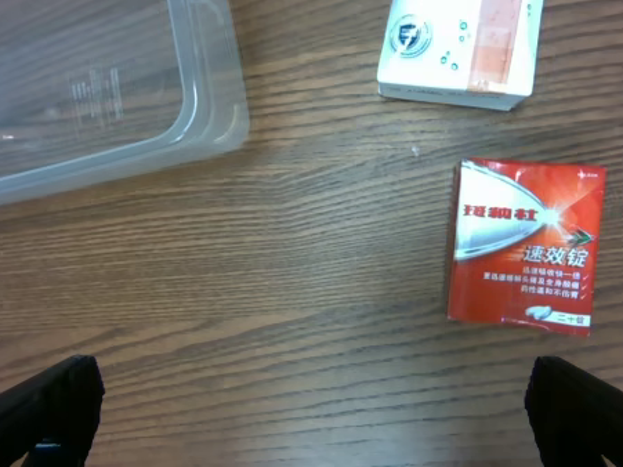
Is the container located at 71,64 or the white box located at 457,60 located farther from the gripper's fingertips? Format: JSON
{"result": "container"}
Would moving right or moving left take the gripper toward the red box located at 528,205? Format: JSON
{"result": "right"}
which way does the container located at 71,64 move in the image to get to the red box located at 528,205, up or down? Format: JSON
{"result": "down"}
